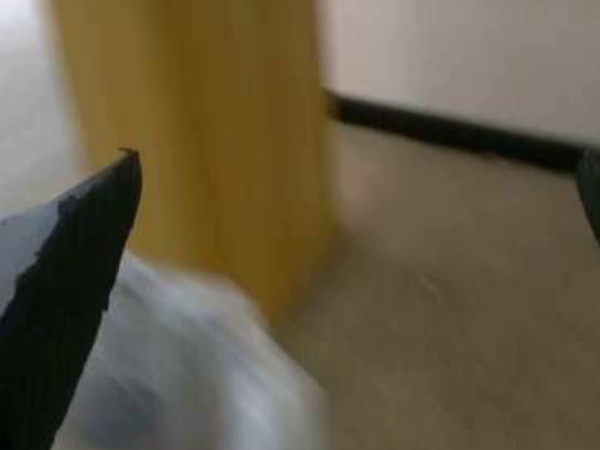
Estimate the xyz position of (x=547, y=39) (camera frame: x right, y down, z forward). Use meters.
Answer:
(0.382, -0.215, 0.802)

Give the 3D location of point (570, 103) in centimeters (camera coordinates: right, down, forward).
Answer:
(42.9, -14.5, 82.6)

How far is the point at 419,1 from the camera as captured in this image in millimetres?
882

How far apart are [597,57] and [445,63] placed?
0.236 meters

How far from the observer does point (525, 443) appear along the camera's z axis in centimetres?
53.5

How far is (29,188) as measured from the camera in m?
1.021

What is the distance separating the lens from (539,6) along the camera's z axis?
78.8cm

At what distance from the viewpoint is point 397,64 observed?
0.953m

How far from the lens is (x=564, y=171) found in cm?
85.0

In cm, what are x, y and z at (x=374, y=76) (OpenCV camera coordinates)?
(13.8, -20.7, 98.6)

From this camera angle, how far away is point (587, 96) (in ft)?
2.651

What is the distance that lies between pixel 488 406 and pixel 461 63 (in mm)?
483

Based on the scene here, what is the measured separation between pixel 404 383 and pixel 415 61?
49.4 cm

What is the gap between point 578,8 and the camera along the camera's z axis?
2.502 ft

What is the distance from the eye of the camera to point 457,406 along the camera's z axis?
56.5 centimetres
